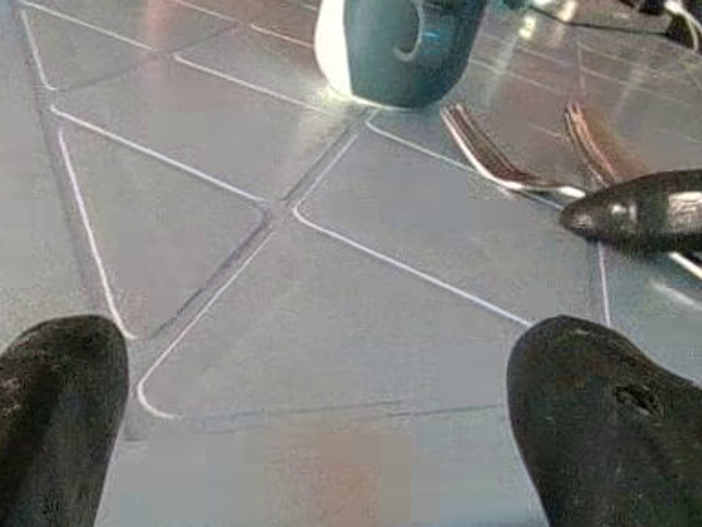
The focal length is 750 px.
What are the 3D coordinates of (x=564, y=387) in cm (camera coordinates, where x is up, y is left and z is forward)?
(-1.5, -2.5, 9.0)

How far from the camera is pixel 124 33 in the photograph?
377 millimetres

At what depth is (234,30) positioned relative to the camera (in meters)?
0.43

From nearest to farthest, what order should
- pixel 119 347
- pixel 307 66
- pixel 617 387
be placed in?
pixel 617 387
pixel 119 347
pixel 307 66

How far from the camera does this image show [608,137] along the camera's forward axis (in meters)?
0.36

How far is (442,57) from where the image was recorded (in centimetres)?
34.4

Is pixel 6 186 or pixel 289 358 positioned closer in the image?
pixel 289 358

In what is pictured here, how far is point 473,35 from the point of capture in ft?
1.17

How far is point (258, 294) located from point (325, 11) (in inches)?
8.21

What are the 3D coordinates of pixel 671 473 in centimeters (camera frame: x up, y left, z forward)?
(-1.9, -2.9, 7.0)

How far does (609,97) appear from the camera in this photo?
51.0 cm

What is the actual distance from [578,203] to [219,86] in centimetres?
16.5

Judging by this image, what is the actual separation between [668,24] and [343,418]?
80.7 centimetres

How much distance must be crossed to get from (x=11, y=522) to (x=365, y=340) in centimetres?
13.7

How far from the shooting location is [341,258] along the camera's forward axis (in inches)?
9.00

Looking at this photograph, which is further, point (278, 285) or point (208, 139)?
point (208, 139)

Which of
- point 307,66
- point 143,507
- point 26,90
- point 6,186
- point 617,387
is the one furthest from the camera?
point 307,66

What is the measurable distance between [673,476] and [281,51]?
0.38 meters

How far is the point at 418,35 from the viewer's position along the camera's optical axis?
339 mm

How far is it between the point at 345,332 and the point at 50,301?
74 millimetres

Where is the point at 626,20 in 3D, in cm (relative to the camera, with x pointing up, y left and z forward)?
(24.8, -27.9, 81.1)

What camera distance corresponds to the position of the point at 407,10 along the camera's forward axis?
13.13 inches

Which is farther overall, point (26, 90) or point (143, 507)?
point (26, 90)
